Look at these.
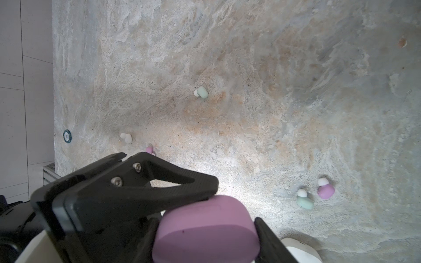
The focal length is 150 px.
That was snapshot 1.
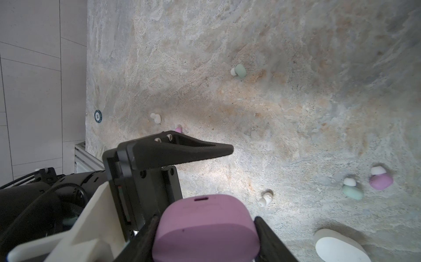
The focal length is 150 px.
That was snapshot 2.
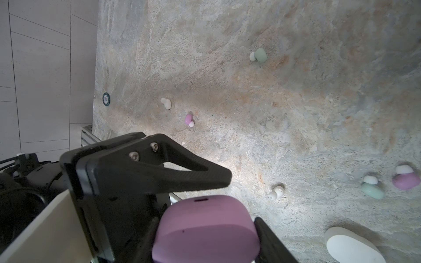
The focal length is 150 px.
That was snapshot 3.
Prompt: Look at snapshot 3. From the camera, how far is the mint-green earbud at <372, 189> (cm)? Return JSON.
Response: {"estimate_cm": 18.6}

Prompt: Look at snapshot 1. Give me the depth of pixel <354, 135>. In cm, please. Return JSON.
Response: {"estimate_cm": 19.7}

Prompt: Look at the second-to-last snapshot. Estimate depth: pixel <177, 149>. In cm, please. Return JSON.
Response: {"estimate_cm": 12.0}

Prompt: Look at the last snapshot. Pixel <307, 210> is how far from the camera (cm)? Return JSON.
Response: {"estimate_cm": 23.7}

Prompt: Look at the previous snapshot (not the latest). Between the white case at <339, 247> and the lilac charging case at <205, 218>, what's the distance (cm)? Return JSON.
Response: {"estimate_cm": 24.3}

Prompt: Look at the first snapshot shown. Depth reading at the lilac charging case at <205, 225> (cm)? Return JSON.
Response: {"estimate_cm": 7.4}

